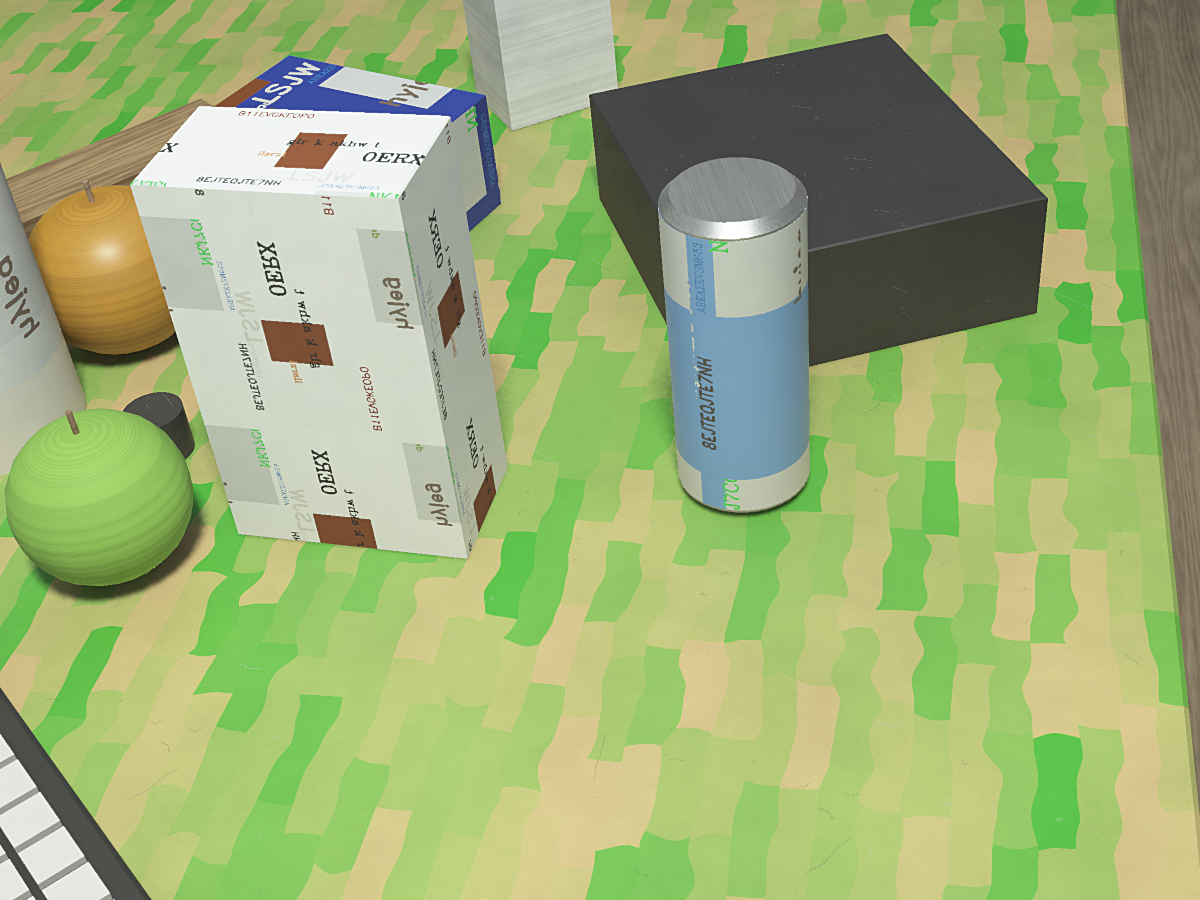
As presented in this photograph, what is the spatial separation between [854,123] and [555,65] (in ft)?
0.682

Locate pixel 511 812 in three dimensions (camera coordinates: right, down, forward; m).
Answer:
(-0.029, 0.120, 0.540)

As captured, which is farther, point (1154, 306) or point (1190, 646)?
point (1154, 306)

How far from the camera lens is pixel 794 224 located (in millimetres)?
566

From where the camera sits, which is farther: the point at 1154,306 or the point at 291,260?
the point at 1154,306

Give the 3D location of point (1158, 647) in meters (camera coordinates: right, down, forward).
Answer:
(0.196, 0.069, 0.570)

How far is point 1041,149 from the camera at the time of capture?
0.839 metres

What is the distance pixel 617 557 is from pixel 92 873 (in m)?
0.224

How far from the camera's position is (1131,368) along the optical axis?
693 mm

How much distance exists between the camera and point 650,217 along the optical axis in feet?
2.384

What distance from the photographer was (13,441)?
69.8 cm

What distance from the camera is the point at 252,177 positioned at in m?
0.552

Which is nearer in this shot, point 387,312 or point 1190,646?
point 387,312

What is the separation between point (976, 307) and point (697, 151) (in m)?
0.145

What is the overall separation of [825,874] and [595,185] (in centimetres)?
44.2

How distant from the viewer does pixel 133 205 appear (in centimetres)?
73.4

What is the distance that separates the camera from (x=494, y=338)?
752 millimetres

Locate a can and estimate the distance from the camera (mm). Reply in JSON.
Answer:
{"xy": [738, 331], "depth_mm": 583}
